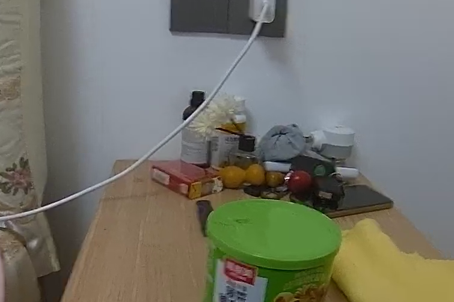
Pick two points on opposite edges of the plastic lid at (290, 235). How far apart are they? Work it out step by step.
True size ~ 9.8 cm
Endpoints: (207, 228), (340, 240)
Apparent size = sqrt((340 - 207)**2 + (240 - 228)**2) = 134 px
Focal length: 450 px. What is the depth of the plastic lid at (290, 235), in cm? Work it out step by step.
Distance from the camera = focal length * true size / apparent size = 450 * 9.8 / 134 = 32.9 cm
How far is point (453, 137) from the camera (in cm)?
66.5
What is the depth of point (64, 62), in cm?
62.9
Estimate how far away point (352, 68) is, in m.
0.63
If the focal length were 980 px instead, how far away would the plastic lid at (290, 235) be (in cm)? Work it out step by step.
Distance from the camera = focal length * true size / apparent size = 980 * 9.8 / 134 = 71.7 cm
